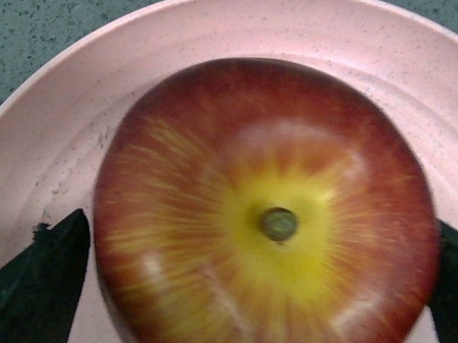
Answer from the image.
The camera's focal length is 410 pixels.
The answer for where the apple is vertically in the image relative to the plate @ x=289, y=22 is down.
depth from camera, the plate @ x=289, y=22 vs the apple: farther
